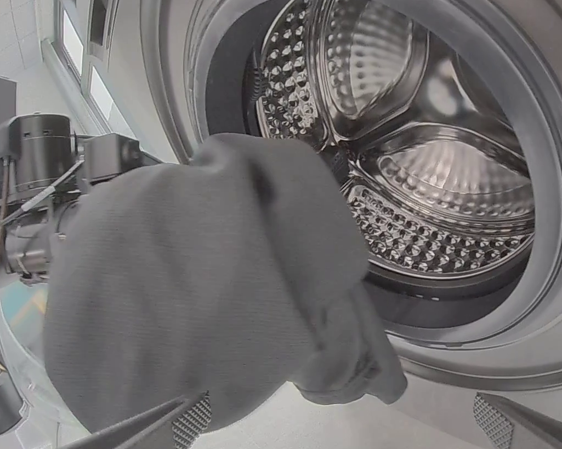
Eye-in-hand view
Pixel 315,111 has a depth from the camera of 51.9 centimetres.
In this image, the depth of pixel 402,96 is roughly 38.8 centimetres.
The camera is separated from pixel 133,98 by 34.2 centimetres.
Pixel 347,130 appears at a camera distance of 51.8 centimetres.
In terms of distance to the camera, between pixel 522,173 and pixel 406,408 the larger belongs to pixel 406,408.
The z-distance from the camera to pixel 117,165 is 17.6 centimetres.
